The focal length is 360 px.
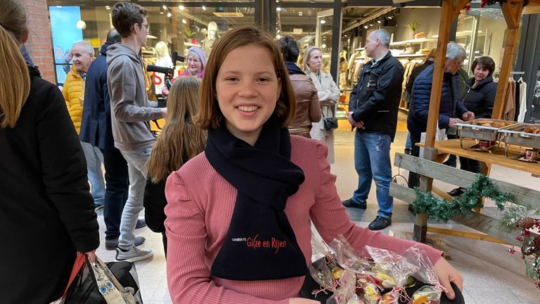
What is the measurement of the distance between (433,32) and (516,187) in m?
6.19

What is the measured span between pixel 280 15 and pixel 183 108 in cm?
487

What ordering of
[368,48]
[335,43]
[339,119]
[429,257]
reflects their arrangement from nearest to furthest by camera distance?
[429,257], [368,48], [335,43], [339,119]

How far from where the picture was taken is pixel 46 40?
4.25 m

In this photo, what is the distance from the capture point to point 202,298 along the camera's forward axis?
0.83 meters

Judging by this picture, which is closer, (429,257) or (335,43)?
(429,257)

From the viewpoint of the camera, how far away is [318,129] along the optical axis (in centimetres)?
369

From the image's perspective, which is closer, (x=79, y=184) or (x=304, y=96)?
(x=79, y=184)

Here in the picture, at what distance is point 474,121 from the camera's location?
2740 millimetres

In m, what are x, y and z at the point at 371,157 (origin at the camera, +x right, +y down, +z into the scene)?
(0.97, 0.05, 3.44)

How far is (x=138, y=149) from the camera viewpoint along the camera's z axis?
259 cm

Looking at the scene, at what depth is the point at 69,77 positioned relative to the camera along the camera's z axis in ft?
11.7

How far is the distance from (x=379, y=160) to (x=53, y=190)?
9.10ft

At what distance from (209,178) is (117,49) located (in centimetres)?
190

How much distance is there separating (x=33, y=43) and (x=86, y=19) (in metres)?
2.60

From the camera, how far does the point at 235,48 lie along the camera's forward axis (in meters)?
0.90

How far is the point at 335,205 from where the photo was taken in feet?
3.54

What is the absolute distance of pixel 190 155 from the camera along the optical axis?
181 centimetres

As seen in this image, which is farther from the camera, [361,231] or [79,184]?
[79,184]

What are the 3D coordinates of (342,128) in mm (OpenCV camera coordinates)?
(1589, -514, 7879)

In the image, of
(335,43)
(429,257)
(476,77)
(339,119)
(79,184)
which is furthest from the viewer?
(339,119)

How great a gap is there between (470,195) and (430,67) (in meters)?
1.49

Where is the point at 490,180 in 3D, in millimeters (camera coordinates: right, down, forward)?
(1479, 191, 2422)
